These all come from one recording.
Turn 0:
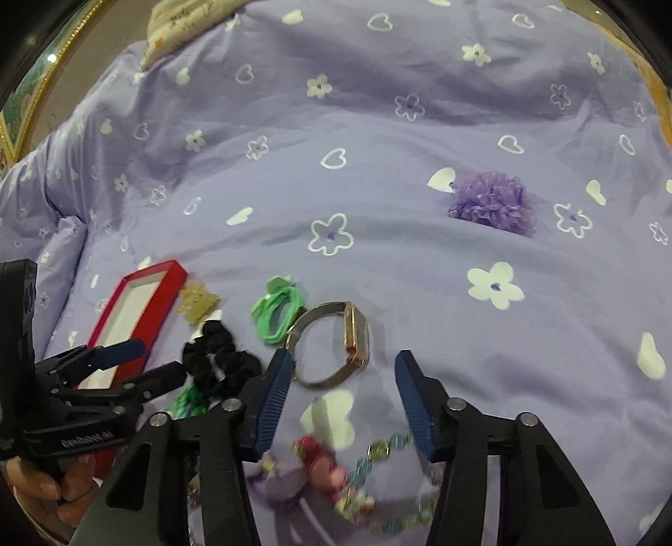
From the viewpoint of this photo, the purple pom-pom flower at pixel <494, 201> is 17.4 cm away.
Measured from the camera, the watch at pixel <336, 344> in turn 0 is 17.1 cm away.
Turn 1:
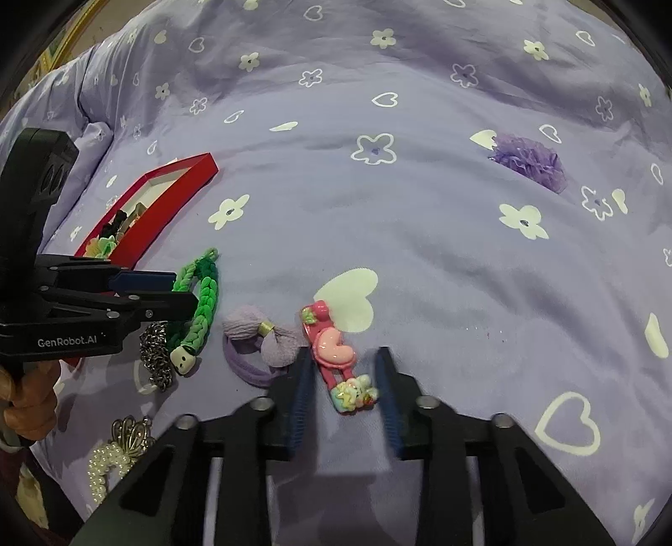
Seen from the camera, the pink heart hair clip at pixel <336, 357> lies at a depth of 11.7 cm.
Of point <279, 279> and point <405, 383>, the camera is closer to point <405, 383>.
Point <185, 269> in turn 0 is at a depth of 29.3 cm.
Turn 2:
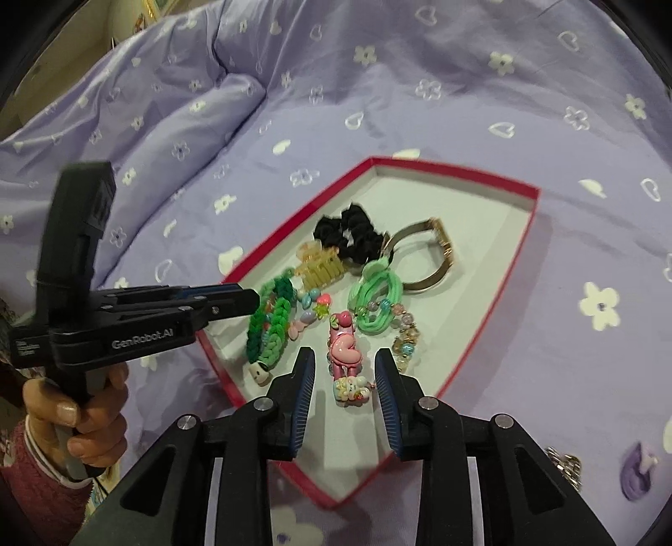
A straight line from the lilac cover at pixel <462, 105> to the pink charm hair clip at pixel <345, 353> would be 38.3 cm long.
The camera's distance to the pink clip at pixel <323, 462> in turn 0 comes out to 11.9 cm.
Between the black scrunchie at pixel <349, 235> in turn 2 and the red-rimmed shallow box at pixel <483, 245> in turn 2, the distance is 12.2 cm.
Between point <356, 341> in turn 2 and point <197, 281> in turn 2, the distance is 22.0 cm.
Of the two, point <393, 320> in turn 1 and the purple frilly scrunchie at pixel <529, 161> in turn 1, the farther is the purple frilly scrunchie at pixel <529, 161> in turn 1.
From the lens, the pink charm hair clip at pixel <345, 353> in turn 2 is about 15.4 cm away.
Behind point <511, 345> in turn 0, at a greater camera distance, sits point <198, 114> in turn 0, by 21.3 cm.
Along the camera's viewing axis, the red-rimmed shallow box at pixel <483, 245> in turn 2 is 19.1 cm out.
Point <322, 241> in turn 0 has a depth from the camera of 23.1 cm.
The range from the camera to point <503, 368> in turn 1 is 10.5 cm.
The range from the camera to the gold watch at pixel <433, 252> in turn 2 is 20.6 cm.
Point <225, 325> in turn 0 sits 21.3 cm from the camera.
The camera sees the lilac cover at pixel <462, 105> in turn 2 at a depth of 28.4 cm.
